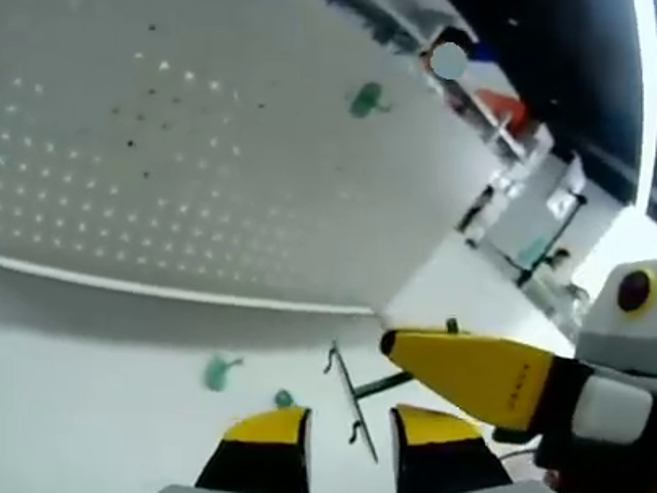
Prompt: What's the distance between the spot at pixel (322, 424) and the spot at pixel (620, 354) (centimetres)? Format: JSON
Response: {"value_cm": 33.7}

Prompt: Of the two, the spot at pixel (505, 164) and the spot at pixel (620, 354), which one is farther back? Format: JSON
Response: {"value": "spot at pixel (505, 164)"}

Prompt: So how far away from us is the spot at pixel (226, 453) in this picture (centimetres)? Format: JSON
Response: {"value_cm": 7.6}

